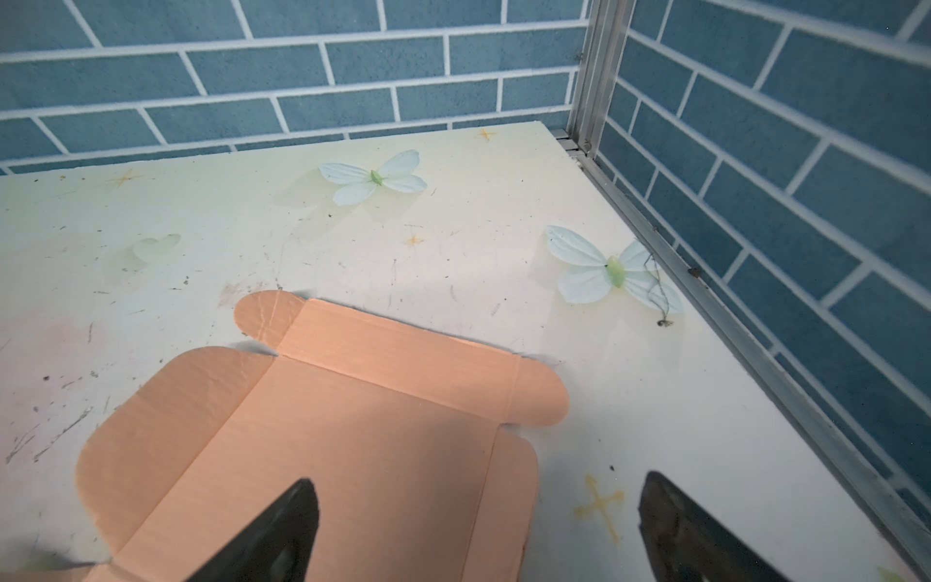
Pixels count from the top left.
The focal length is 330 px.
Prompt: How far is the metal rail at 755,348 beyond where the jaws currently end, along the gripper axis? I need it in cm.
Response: roughly 15.6 centimetres

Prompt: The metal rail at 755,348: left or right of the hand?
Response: right

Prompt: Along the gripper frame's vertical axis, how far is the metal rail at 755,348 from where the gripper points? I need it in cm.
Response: 6.0 centimetres down

